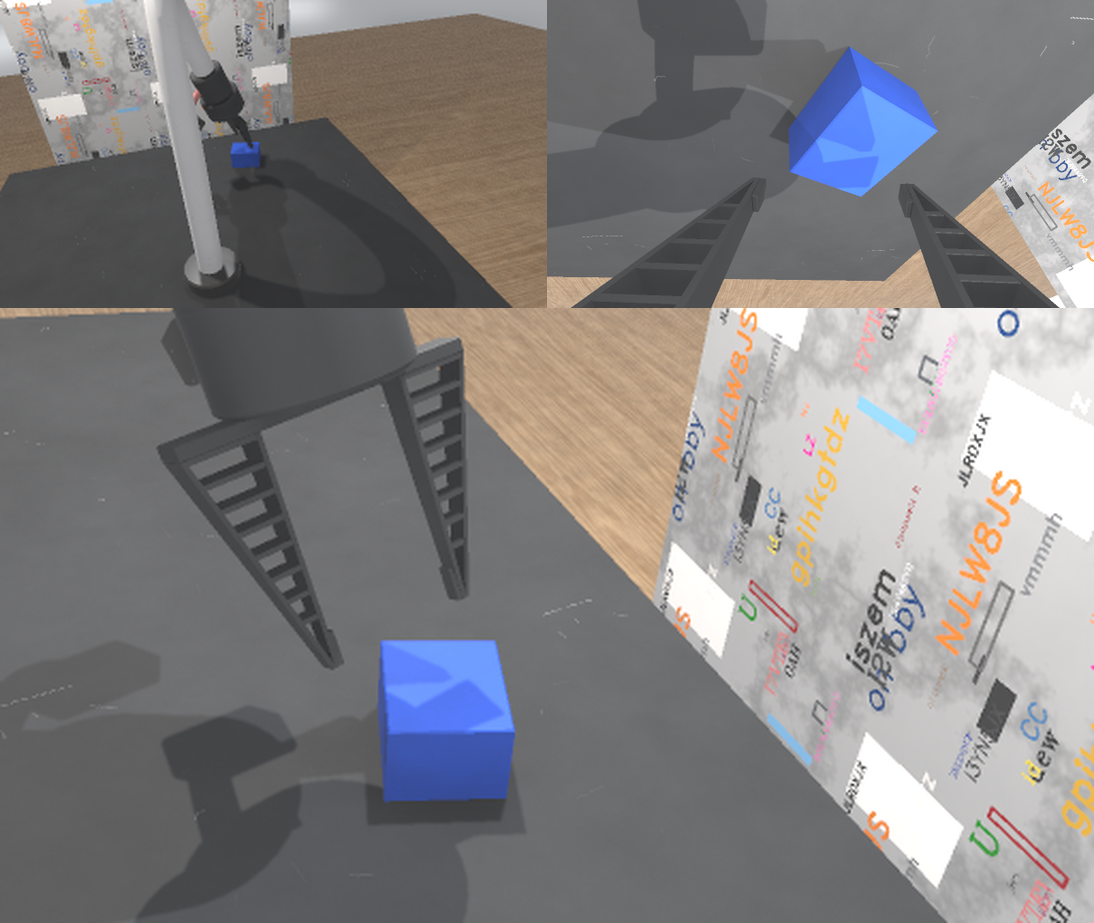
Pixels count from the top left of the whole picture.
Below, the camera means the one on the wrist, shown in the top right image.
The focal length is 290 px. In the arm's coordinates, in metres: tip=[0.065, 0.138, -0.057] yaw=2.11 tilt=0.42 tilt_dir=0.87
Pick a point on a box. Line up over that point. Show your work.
Box: at (857, 127)
Going straight down, the gripper lands at: (826, 142)
Gap right in the picture ≈ 0.015 m
Gap up in the picture ≈ 0.008 m
Picture right, in the arm's axes = (cos(yaw), sin(yaw)) = (cos(2.11), sin(2.11)) = (-0.513, 0.858)
Picture up, in the arm's axes = (-sin(yaw), cos(yaw)) = (-0.858, -0.513)
Move = gap right * picture right + gap up * picture up = 0.015 * (-0.513, 0.858) + 0.008 * (-0.858, -0.513) = (-0.015, 0.009) m
New position = tip + move = (0.065, 0.138) + (-0.015, 0.009) = (0.050, 0.147) m
Length of the move = sqrt((-0.015)^2 + 0.009^2) = 0.017 m
Already lined up (within 0.02 m)? 0.017 < 0.02, so yes
